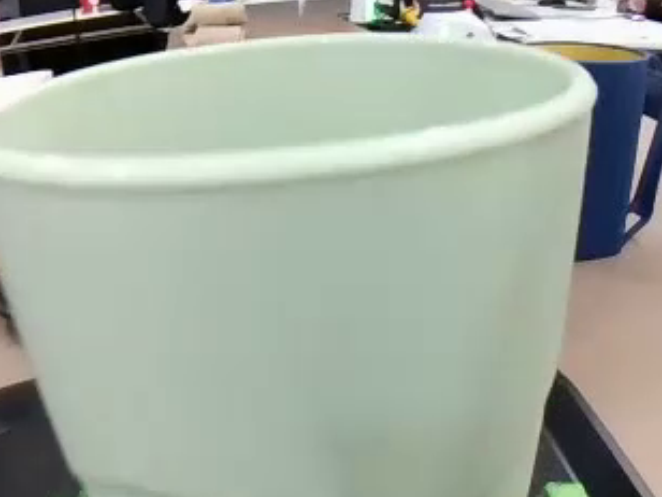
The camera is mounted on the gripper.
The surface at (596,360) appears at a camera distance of 32.6 cm.
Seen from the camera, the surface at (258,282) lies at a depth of 7.1 cm.
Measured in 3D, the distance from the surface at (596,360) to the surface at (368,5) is 236.3 cm.
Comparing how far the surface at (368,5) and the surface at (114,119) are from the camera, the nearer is the surface at (114,119).
